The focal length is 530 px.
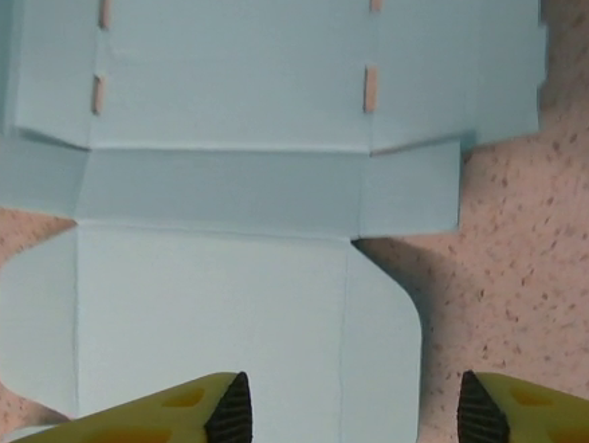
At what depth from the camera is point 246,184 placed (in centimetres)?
24.9

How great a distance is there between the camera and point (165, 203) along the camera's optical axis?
264mm

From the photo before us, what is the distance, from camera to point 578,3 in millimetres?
198

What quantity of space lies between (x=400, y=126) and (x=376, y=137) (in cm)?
1.2

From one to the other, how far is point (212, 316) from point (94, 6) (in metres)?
0.175

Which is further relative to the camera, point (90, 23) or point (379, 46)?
point (90, 23)

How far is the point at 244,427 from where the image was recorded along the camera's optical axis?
94mm

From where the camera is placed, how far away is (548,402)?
7.4 centimetres

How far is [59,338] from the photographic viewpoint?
28.1cm

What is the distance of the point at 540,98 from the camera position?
0.662ft

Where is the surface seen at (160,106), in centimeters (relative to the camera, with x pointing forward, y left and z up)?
(26.8, 6.6, 5.7)

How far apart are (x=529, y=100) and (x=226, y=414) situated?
0.177 metres

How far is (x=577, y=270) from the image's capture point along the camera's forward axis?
196mm

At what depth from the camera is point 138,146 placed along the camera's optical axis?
0.891 ft

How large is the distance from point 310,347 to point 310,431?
37mm

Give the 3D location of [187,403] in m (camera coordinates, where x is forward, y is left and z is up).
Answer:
(0.082, 0.016, -0.027)

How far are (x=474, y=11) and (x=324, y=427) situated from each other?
19.1 centimetres

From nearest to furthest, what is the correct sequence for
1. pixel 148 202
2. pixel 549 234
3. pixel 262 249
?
1. pixel 549 234
2. pixel 262 249
3. pixel 148 202

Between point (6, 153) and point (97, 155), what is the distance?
0.154ft

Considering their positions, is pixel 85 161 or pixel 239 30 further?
pixel 85 161

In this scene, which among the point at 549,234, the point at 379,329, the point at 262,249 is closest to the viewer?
the point at 549,234

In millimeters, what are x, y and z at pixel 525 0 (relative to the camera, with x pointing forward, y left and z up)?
(196, -91, 87)

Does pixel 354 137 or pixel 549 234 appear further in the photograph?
pixel 354 137
